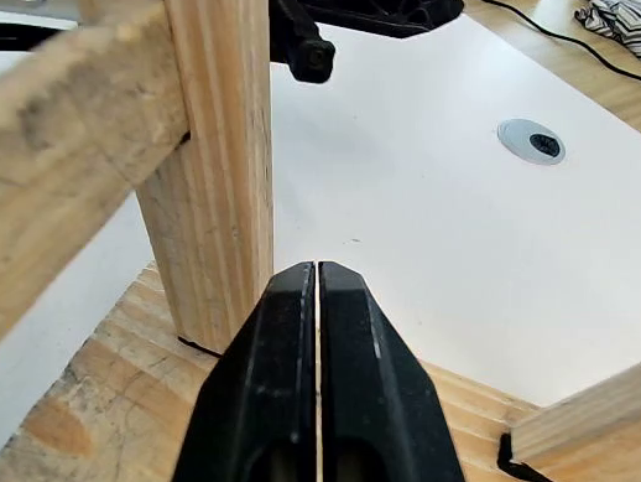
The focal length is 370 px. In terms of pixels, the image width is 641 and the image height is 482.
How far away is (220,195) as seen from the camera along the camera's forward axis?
10.4 cm

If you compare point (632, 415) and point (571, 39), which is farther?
point (571, 39)

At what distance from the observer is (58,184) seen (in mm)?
65

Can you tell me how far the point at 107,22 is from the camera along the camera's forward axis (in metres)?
0.068

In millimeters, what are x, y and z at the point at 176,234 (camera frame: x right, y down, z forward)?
(-46, -2, 118)

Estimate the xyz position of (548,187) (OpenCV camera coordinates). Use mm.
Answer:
(185, -43, 313)

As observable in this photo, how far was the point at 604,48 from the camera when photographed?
21.77 inches

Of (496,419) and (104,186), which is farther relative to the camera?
(496,419)

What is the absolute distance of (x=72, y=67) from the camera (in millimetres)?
63

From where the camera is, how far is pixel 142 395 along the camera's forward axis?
0.519 feet

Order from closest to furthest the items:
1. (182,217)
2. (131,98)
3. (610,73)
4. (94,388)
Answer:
(131,98) → (182,217) → (94,388) → (610,73)

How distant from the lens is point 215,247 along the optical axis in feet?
0.388

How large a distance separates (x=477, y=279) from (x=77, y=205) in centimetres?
22.2

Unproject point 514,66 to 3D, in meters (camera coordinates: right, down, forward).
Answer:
(0.216, -0.194, 0.437)

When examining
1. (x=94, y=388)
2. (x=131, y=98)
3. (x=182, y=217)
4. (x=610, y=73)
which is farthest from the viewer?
(x=610, y=73)

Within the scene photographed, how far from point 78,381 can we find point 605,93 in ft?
1.968

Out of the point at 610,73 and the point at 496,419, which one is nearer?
the point at 496,419

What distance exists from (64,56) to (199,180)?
0.043 meters

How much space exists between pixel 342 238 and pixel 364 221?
0.023 meters

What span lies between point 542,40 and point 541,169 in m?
0.321

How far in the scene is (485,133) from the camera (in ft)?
1.138

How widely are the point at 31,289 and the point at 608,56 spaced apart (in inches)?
27.78

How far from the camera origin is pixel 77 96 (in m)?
0.065
